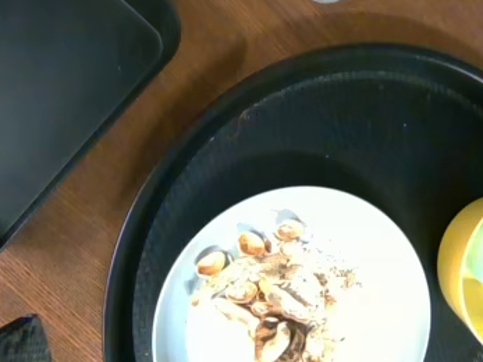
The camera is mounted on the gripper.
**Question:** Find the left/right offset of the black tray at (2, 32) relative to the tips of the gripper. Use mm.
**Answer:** 156 millimeters left

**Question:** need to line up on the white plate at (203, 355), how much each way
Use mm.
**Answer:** 44 millimeters left, 163 millimeters down

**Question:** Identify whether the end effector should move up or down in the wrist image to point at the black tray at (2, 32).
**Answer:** up

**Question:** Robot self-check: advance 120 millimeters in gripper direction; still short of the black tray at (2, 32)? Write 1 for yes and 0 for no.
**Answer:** 1

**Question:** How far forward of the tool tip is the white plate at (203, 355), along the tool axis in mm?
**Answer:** 143 millimeters

